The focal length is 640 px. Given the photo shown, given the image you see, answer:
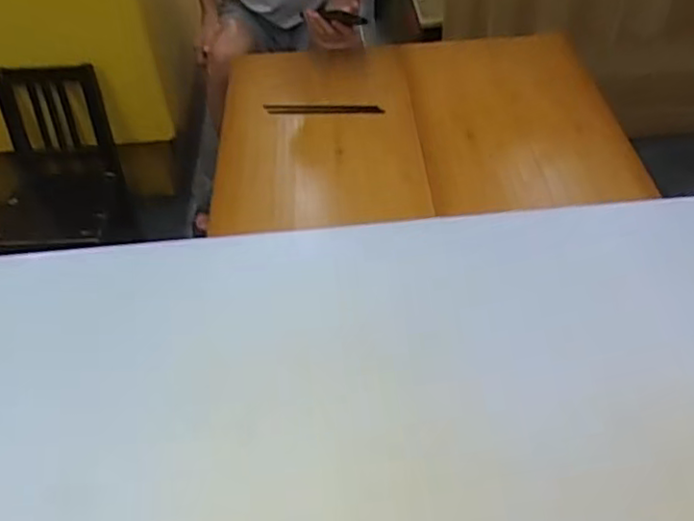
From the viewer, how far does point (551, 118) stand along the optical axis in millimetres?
1302

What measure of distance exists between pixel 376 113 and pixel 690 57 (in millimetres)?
1208

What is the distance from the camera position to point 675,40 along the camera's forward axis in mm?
1935

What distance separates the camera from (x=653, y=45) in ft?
6.38

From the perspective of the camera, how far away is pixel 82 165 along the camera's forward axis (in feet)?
6.39

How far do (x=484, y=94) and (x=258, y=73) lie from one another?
517mm

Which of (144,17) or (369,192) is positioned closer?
(369,192)

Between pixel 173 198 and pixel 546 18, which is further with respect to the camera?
pixel 173 198

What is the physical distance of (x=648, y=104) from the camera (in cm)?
205.2

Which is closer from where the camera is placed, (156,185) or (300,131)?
(300,131)

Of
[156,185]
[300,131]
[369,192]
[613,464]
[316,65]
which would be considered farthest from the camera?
[156,185]

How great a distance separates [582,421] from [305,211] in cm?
62.4

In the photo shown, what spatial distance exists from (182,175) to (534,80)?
4.103 ft

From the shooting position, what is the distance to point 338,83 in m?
1.44

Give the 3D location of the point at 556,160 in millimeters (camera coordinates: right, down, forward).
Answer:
(394, -189, 1213)

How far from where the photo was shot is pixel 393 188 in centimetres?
117.9

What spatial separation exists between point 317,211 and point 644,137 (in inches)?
56.95

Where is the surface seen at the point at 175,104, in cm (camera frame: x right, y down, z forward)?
(-57.3, -52.2, 215.2)

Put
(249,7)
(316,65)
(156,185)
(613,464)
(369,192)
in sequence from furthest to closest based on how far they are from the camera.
(156,185)
(249,7)
(316,65)
(369,192)
(613,464)

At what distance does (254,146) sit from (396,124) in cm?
29.2

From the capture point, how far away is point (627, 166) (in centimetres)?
118.6

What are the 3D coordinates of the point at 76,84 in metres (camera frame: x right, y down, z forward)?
(-0.668, -0.435, 1.590)

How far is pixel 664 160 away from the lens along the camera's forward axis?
2115 millimetres
